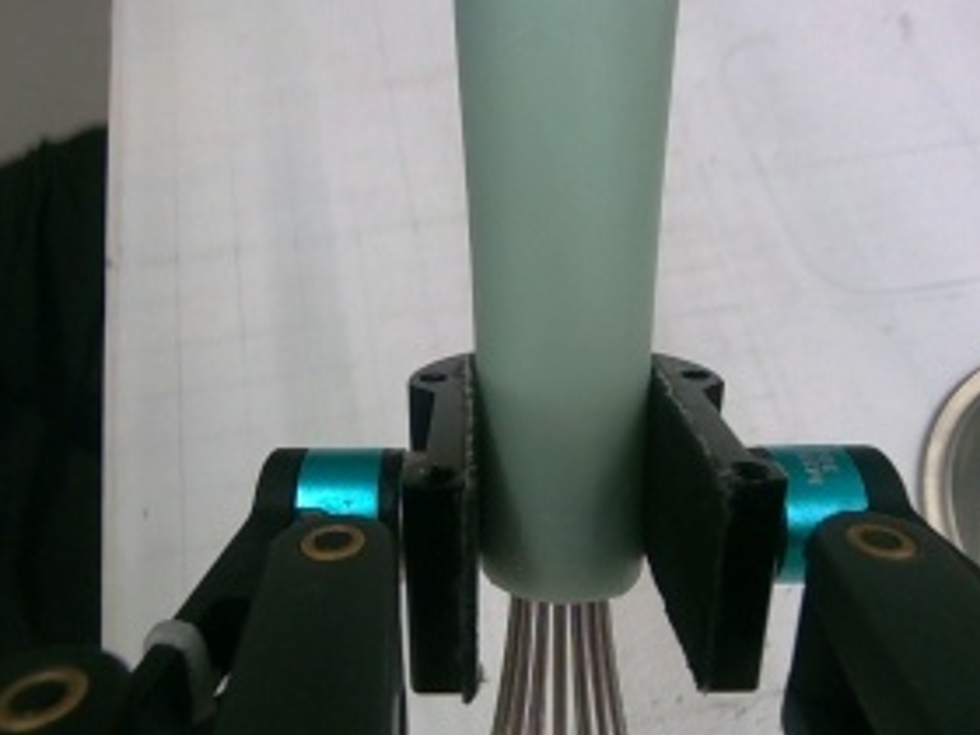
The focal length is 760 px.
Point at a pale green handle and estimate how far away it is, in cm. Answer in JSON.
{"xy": [565, 33], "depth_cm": 7.4}
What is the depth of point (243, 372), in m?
0.279
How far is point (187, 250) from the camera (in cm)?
30.1
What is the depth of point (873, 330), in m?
0.291
